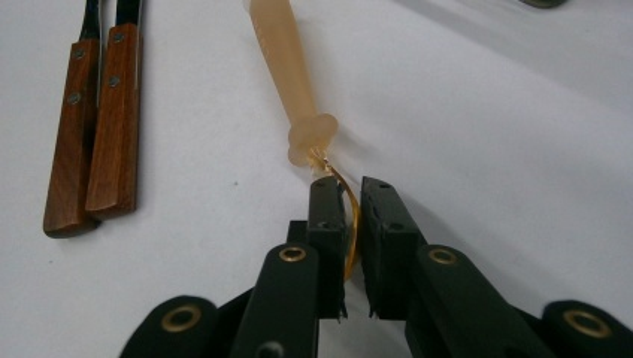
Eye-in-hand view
Query: Looking at this photo, what's the depth of the spot at pixel (273, 264)? Reply in plain English.
Result: It's about 6.5 cm away.
Query: I want to know how far the spot at pixel (60, 145) is from the spot at pixel (41, 58). Reply in plain English.
Result: 7.2 cm or so.
Query: Give me the range from the camera to the spot at pixel (60, 145). Reply in plain English.
Result: Maybe 13.3 cm.
Query: Looking at this photo, what's the depth of the spot at pixel (471, 334)? Reply in plain English.
Result: That's 4.7 cm.
Query: camera to the spot at pixel (123, 227) distance pls
Reply in plain English.
Result: Around 12.5 cm.
Query: Which of these two is further from the camera: the spot at pixel (584, 206), the spot at pixel (41, 58)? Reply in plain English.
Result: The spot at pixel (41, 58) is more distant.
Query: How far away from the viewer does the spot at pixel (61, 41) sit? Reply in plain English.
Result: It's 17.3 cm away.
Query: What distance is there between the spot at pixel (123, 227) and the spot at pixel (584, 206)? Reply in plain English.
Result: Approximately 16.3 cm.
